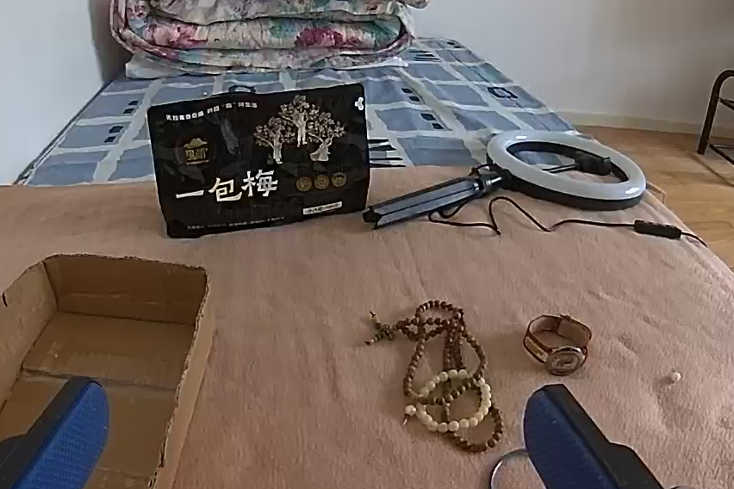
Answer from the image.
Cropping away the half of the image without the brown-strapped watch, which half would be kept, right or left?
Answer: right
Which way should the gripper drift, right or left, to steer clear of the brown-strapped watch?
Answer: left
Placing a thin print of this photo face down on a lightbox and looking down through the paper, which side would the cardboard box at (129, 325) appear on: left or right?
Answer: right
